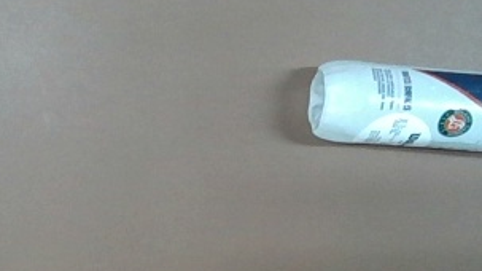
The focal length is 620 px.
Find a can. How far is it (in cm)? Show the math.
Position in the image: (363, 102)
Edge pixels: (434, 147), (440, 71)
Size in pixels = √((440 - 434)² + (147 - 71)²) = 76 px
Actual size ≈ 6.9 cm
Depth = focal length · actual size / size in pixels = 620 · 6.9 / 76 = 56.3 cm
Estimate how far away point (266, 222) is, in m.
0.64
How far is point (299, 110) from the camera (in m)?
0.62
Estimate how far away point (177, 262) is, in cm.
64.1
